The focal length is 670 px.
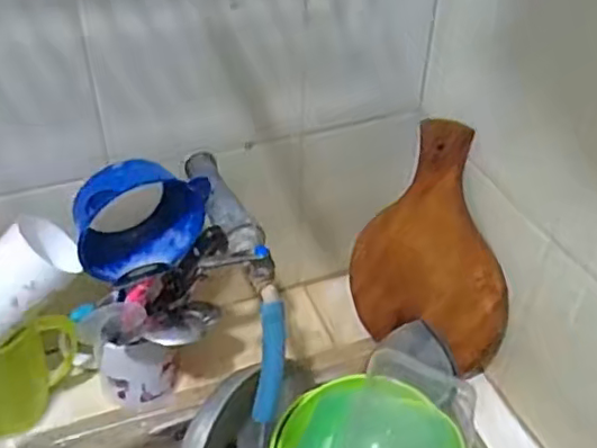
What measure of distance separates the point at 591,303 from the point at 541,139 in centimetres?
14.4

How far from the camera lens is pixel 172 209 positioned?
65.4 centimetres

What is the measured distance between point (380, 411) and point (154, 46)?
386 millimetres

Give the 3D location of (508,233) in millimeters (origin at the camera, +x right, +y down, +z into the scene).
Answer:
(202, 9, 634)

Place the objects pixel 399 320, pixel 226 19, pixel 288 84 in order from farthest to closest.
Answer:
1. pixel 399 320
2. pixel 288 84
3. pixel 226 19

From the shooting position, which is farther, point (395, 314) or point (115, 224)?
point (395, 314)

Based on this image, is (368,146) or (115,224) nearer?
(115,224)

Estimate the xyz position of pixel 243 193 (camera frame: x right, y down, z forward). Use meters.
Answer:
(-0.062, -0.035, 0.756)

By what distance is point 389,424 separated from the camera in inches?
23.98

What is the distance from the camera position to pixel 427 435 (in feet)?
1.98

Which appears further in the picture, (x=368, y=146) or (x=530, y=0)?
(x=368, y=146)

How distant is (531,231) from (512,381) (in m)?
0.18

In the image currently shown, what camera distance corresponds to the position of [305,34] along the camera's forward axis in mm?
631

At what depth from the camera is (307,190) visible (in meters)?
0.75

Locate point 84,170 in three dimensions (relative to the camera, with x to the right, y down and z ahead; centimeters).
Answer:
(-19.9, -5.0, 62.9)

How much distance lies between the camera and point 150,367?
2.206 feet

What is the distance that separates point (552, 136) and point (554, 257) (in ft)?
0.35

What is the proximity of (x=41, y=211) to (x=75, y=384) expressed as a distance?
8.03 inches

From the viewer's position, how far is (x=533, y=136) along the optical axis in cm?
56.8

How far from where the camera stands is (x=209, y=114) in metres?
0.64

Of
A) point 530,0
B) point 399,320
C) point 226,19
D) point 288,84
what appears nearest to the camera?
point 530,0

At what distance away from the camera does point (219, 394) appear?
610mm

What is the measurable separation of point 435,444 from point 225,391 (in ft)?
0.64
